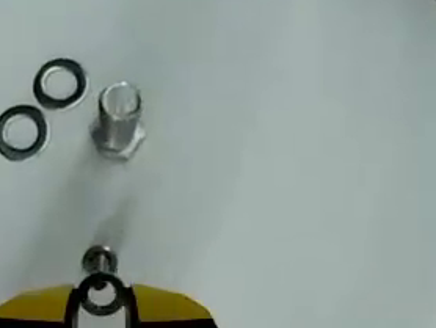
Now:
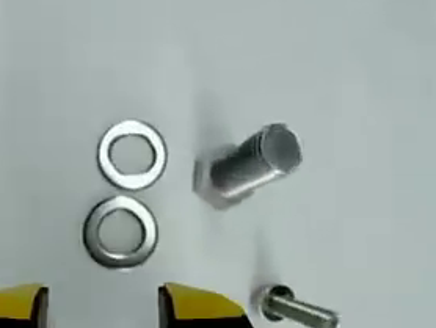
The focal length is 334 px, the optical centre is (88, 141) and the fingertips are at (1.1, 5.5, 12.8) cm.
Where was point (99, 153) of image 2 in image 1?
[39, 72]
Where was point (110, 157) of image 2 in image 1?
[44, 79]
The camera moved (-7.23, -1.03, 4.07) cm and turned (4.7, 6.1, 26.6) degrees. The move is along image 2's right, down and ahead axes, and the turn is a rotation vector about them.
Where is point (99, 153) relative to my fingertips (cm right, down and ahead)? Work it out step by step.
In image 1: (39, 72)
Lens distortion: small
Without the rotation = (39, 72) rotated by (-4.7, -6.1, -26.6) degrees = (-16, 136)
Shift in x = -16 - 99 = -115 px
Pixels from centre = -16 - 88 = -104 px
Depth = (focal length × move right - pixels from centre × move ahead) / shift = (334 × (-7.23) - (-104) × 4.07) / (-115) = (-2414.82 - (-423.28)) / (-115) = -1991.54 / (-115) = 17.3 cm
Right of the camera = (x - centre x) × depth / focal length = (99 - 88) × 17.3 / 334 = 0.6 cm
Down from the camera = (y - centre y) × depth / focal length = (153 - 141) × 17.3 / 334 = 0.6 cm
Offset = (right, down, depth) - fingertips = (0.6, 0.6, 17.3) - (1.1, 5.5, 12.8) = (-0.5, -4.9, 4.5) cm
Would closing now pinch that exact spot? no
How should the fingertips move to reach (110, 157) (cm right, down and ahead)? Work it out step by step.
In image 1: (44, 79)
Lens distortion: small
Without the rotation = (44, 79) rotated by (-4.7, -6.1, -26.6) degrees = (-8, 140)
Shift in x = -8 - 110 = -118 px
Pixels from centre = -8 - 88 = -96 px
Depth = (focal length × move right - pixels from centre × move ahead) / shift = (334 × (-7.23) - (-96) × 4.07) / (-118) = (-2414.82 - (-390.72)) / (-118) = -2024.1 / (-118) = 17.2 cm
Right of the camera = (x - centre x) × depth / focal length = (110 - 88) × 17.2 / 334 = 1.1 cm
Down from the camera = (y - centre y) × depth / focal length = (157 - 141) × 17.2 / 334 = 0.8 cm
Offset = (right, down, depth) - fingertips = (1.1, 0.8, 17.2) - (1.1, 5.5, 12.8) = (0.0, -4.7, 4.4) cm
Would closing now pinch that exact spot? no
